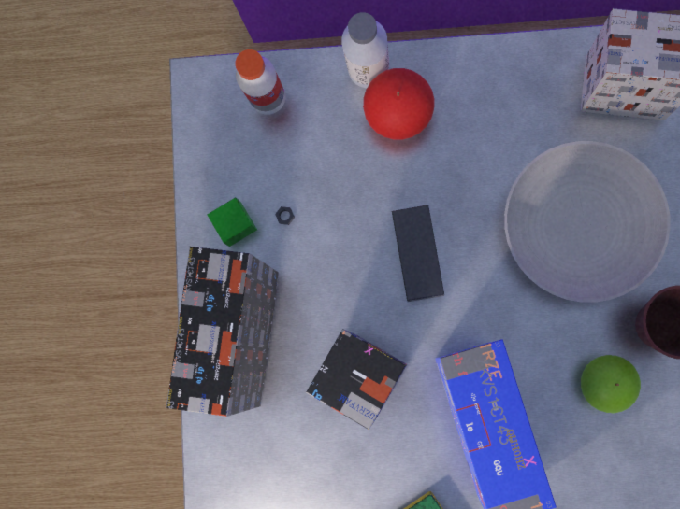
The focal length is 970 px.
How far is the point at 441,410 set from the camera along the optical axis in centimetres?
109.9

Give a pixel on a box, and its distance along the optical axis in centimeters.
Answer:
(644,63), 96.8 centimeters

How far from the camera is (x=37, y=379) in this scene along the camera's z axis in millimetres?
1913

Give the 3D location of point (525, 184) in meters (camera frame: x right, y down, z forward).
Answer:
(0.208, -0.079, 1.088)

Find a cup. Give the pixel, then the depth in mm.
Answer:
(676, 322), 1086 mm

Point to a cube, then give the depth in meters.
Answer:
[232, 221], 1.101 meters

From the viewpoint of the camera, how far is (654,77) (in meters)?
0.97

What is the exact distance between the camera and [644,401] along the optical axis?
108.3 cm

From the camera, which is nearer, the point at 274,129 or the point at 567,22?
the point at 274,129

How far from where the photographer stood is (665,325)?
1.09m

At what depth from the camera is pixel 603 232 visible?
1.10 meters

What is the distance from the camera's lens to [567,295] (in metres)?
1.06

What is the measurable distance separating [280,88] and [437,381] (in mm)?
380

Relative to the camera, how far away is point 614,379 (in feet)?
3.38

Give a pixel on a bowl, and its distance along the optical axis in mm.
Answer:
[586,221], 1105 mm

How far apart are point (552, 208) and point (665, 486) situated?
13.07 inches

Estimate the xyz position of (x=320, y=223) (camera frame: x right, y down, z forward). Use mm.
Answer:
(-23, -36, 1132)

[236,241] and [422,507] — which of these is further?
[236,241]

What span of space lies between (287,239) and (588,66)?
0.40 meters

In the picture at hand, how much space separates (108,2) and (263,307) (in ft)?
3.85

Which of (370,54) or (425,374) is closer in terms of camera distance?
(370,54)
